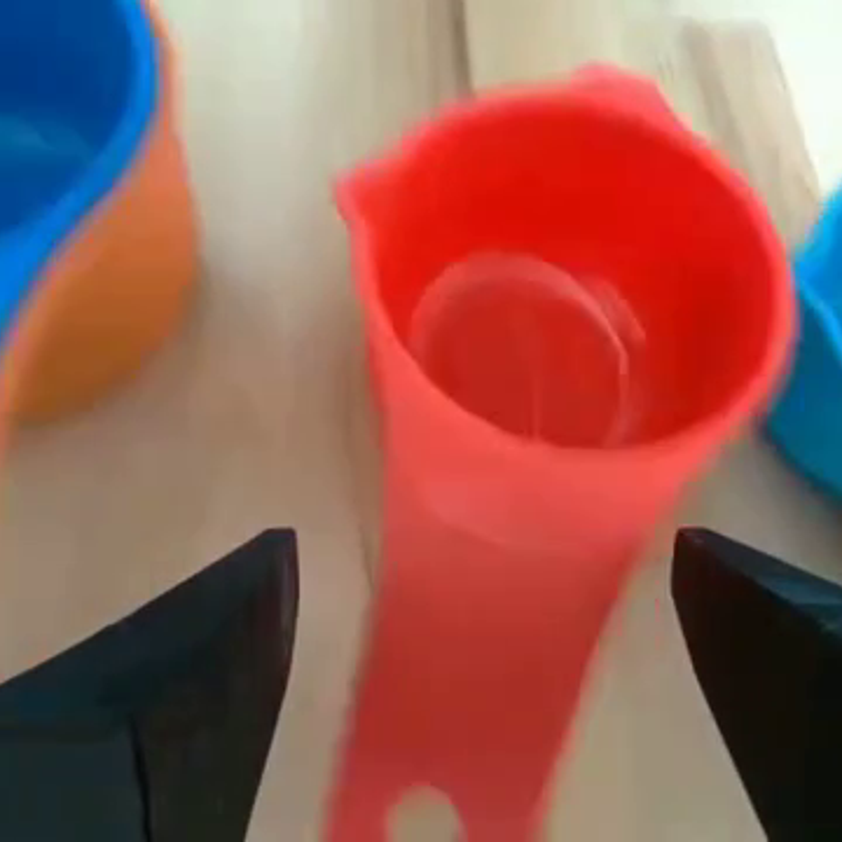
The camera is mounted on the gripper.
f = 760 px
Along where the gripper points, the separation between its tips and the red measuring cup at pixel (560,352) is 0.064 m.
The lateral offset of the red measuring cup at pixel (560,352) from the gripper fingertips is 0.017 m right.
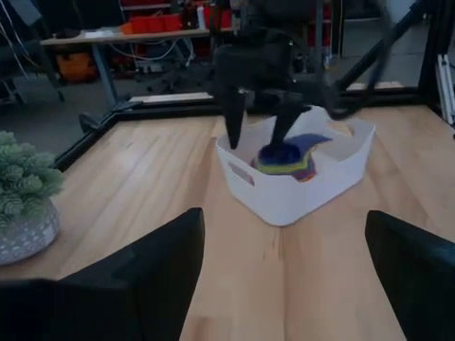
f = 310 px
Along where the gripper points, the separation between its tips and the basket at pixel (290,189) is 0.231 m.
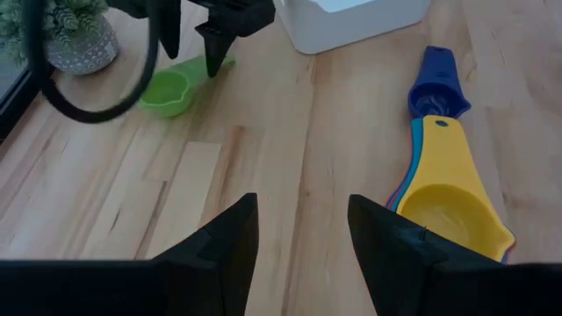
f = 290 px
Along where the gripper points, the separation between its tips and the green cup at pixel (167,92) is 0.262 m.
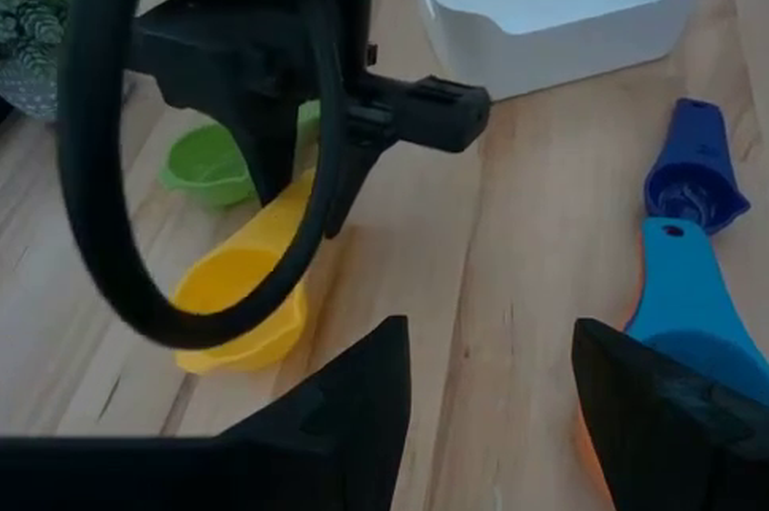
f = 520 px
Along where the gripper points, the separation between its tips and the green cup at pixel (204,161) is 0.255 m.
